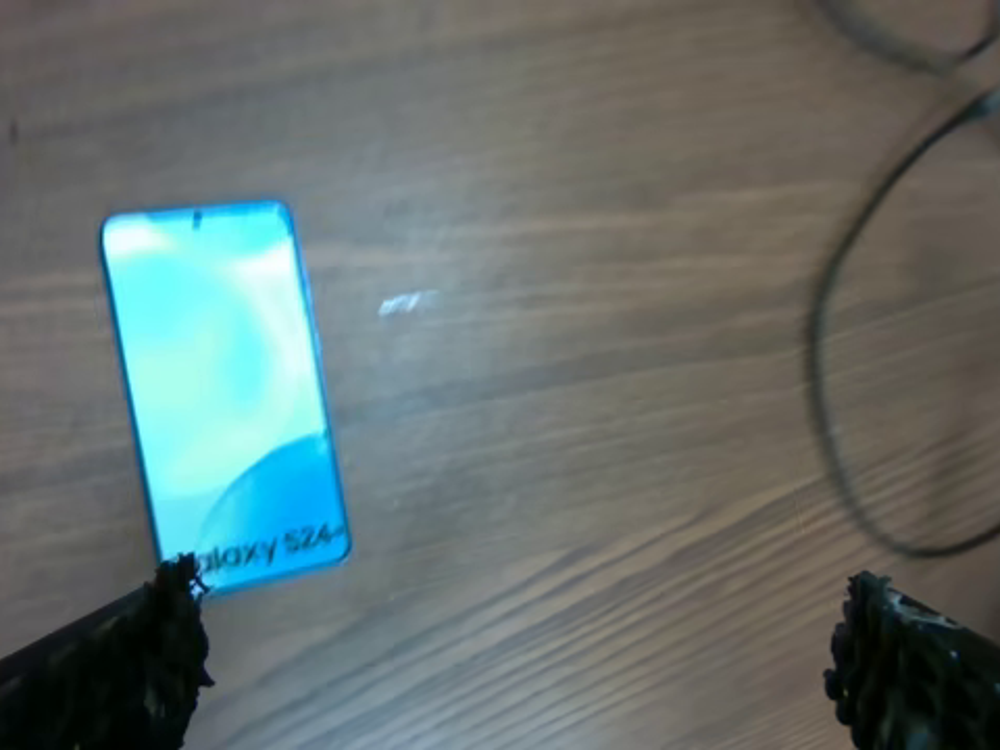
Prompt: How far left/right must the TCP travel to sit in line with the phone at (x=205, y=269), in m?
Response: About 0.133 metres to the left, I think.

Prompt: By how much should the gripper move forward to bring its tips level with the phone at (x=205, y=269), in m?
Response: 0.198 metres from the fingertips.

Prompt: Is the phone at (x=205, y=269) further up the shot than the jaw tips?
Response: Yes.

